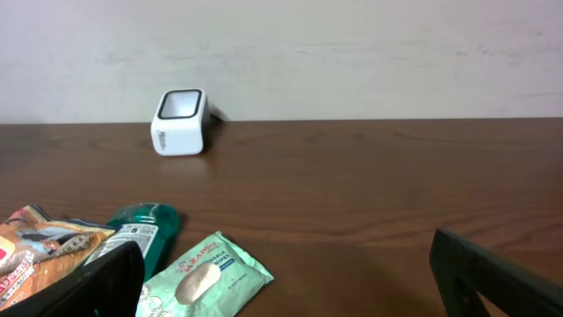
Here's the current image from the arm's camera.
Q: I need the actual distance from the wipes packet seen at x=207, y=277 to the spot at x=320, y=39, not the on-screen one. Report lengths in centimeters.
A: ~44.3 centimetres
Q: I want to know how far the wipes packet seen at x=207, y=277 is from the camera. Report lengths in centimeters.
A: ~24.8 centimetres
Q: Identify the one closer to the camera: the spot at x=320, y=39 or the spot at x=296, y=284.
A: The spot at x=296, y=284
Q: What distance is the spot at x=183, y=214 from the camera at (centimeters)?
A: ~36.9 centimetres
Q: Which is closer to where the photo was taken from, the spot at x=304, y=230 or the spot at x=354, y=192?
A: The spot at x=304, y=230
